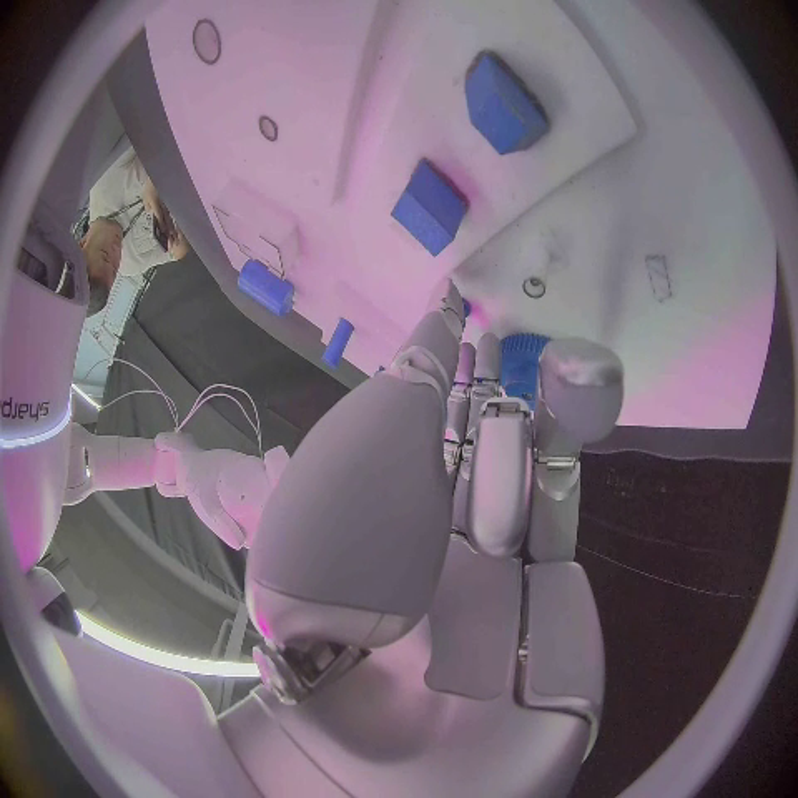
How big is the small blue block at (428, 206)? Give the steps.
Physical span ≈ 2.1 cm
Edges: (407, 186), (456, 232)
Apparent span = √((456 - 407)² + (232 - 186)²) = 67 px
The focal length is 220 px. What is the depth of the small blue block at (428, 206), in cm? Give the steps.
Distance = focal length · physical span / apparent span = 220 · 2.1 / 67 = 6.9 cm
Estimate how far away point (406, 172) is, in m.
0.071
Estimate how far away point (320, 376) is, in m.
1.169
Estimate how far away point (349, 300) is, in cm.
19.0
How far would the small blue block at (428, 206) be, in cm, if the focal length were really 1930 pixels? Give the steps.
Distance = focal length · physical span / apparent span = 1930 · 2.1 / 67 = 60.5 cm
